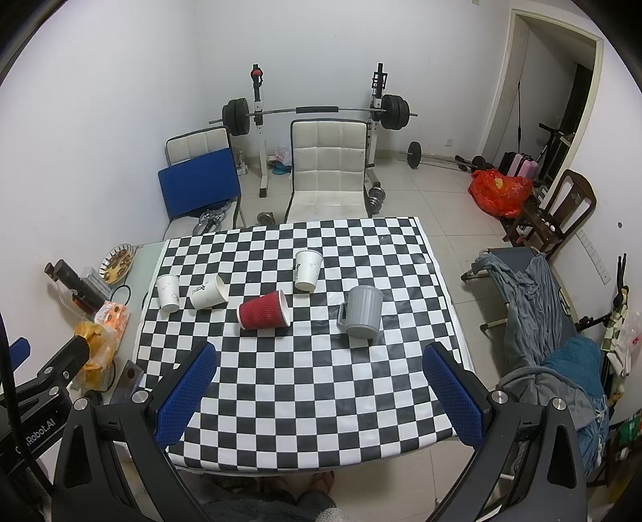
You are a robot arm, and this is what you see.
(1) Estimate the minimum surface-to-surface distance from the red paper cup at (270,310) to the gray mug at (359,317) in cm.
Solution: 11.4 centimetres.
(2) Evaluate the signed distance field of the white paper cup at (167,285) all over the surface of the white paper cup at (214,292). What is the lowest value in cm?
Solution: 4.2 centimetres.
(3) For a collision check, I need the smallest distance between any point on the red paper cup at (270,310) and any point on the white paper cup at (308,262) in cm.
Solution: 5.2 centimetres.
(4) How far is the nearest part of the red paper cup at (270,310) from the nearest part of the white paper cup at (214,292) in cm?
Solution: 6.7 centimetres.
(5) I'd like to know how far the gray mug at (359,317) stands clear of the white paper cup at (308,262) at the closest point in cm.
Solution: 7.7 centimetres.
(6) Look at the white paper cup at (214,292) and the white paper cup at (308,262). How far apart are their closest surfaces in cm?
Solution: 17.7 centimetres.
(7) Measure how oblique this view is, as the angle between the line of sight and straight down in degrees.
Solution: 38 deg.
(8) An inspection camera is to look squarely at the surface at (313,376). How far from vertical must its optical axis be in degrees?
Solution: 0 deg.
